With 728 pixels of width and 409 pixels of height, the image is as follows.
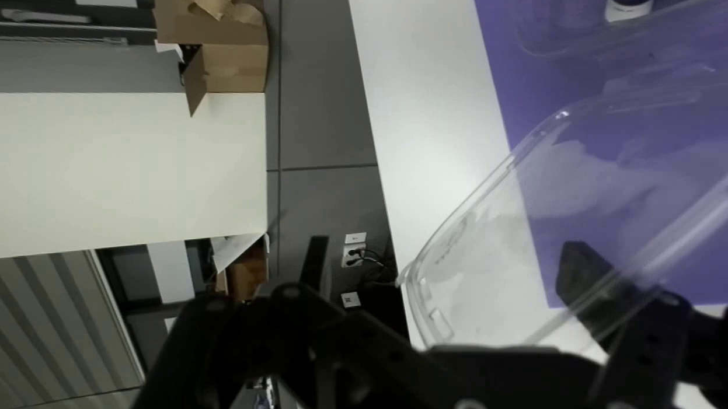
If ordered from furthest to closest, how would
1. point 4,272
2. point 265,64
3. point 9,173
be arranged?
point 4,272 > point 9,173 > point 265,64

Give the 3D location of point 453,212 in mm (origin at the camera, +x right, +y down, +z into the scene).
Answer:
(98, 8, 464)

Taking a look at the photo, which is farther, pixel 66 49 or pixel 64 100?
pixel 66 49

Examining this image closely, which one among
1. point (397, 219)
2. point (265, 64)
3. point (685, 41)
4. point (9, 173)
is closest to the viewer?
point (685, 41)

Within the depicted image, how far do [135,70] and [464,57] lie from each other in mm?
1656

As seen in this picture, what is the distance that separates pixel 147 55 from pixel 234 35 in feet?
2.143

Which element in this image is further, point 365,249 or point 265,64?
point 365,249

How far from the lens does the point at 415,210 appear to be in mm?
574

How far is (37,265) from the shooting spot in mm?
2183

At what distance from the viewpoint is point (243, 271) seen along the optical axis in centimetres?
247.7

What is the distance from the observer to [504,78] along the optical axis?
37.1 cm

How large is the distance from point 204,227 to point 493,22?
1911 millimetres

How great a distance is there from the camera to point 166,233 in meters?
2.010

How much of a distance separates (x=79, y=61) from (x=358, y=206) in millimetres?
1366

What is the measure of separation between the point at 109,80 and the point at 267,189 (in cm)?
75.8

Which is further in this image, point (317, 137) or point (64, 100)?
point (317, 137)

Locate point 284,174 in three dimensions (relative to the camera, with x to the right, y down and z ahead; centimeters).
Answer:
(-37.1, -13.9, 200.3)

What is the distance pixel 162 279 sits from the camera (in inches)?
98.80

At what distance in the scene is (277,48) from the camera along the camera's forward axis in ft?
5.091

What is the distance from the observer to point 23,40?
172.6 cm

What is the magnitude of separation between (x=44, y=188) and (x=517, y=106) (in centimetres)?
196.0

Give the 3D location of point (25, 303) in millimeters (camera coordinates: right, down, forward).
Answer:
(-1827, 534, 2327)

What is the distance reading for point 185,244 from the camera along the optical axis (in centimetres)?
239.5
